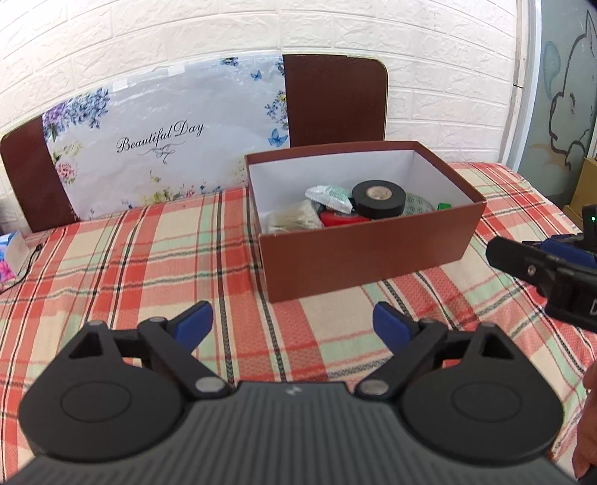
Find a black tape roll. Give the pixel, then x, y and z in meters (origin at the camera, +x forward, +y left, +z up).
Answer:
(378, 200), at (0.355, -0.116, 0.055)

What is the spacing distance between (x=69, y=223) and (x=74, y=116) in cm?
24.3

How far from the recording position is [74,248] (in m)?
0.396

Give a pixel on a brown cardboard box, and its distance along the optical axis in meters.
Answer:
(366, 254), 0.287 meters

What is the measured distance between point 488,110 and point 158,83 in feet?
2.629

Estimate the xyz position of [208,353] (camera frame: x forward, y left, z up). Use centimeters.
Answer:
(26.2, 8.4, -11.4)

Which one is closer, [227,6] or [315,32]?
[227,6]

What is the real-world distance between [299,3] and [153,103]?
312 millimetres

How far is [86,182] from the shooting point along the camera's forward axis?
43.5 cm

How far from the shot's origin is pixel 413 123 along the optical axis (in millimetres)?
555

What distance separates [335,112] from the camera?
0.486 meters

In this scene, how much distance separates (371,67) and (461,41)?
284 mm

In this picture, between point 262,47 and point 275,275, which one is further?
point 262,47

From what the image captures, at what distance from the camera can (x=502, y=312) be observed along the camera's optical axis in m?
0.270

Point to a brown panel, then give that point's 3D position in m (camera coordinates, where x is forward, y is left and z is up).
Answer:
(336,101), at (0.472, -0.086, 0.264)

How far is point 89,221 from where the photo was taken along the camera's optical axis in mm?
462

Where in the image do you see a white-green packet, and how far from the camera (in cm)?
(330, 198), 37.8 cm

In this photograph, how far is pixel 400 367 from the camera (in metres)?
0.066

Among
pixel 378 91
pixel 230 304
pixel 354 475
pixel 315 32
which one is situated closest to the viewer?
pixel 354 475

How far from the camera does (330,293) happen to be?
32.3cm

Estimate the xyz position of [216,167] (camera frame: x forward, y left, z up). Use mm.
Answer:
(498, 138, 139)

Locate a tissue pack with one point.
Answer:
[13, 250]
